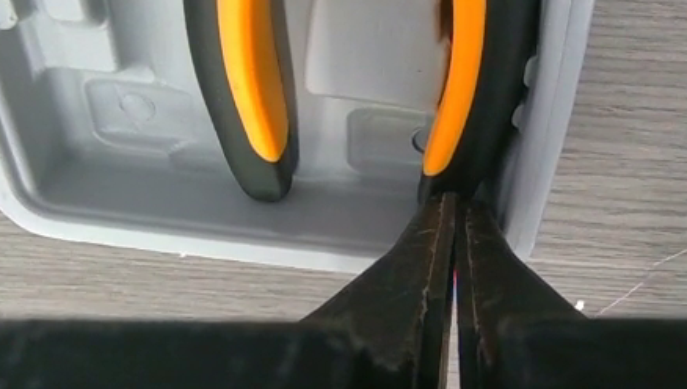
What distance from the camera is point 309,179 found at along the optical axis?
16.5cm

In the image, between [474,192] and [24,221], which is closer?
[474,192]

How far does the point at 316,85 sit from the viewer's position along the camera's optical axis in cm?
13.2

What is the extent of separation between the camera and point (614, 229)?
0.548 feet

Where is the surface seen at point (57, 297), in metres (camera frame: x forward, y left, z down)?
(0.224, 0.084, 0.030)

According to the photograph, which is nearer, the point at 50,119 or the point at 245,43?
the point at 245,43

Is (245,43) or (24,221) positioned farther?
(24,221)

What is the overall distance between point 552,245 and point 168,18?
0.108 metres

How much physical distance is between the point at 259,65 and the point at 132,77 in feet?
0.153

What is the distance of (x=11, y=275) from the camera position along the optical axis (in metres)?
0.221

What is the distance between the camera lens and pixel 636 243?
16.9cm

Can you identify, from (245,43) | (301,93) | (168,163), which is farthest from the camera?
(168,163)

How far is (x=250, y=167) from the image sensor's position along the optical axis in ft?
0.477

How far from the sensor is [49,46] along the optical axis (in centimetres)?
15.1

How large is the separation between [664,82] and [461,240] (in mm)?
64

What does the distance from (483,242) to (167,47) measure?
81 mm

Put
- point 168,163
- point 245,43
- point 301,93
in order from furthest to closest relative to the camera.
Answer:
point 168,163
point 301,93
point 245,43

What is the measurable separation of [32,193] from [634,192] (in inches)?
5.48

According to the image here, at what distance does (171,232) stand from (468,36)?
0.281 feet

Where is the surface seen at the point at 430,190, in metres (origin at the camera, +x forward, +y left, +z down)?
(0.139, -0.018, -0.001)

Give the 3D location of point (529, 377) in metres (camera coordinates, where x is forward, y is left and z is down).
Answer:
(0.032, -0.009, 0.009)

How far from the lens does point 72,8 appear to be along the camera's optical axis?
0.137m

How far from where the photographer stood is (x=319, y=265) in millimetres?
161
